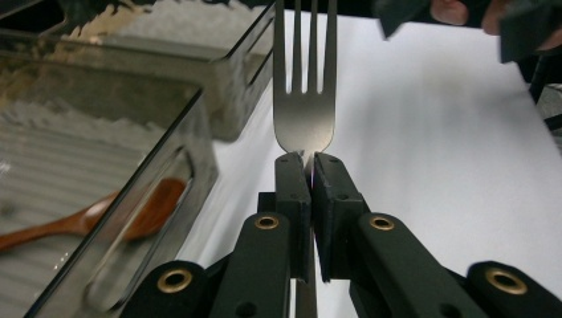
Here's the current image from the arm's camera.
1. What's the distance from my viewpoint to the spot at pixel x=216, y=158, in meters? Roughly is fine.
0.23 meters
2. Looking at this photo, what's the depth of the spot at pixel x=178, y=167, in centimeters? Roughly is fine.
17 centimeters
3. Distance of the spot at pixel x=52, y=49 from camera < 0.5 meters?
Yes
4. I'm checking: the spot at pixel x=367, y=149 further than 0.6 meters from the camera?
No
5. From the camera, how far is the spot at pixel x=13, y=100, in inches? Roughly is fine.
9 inches
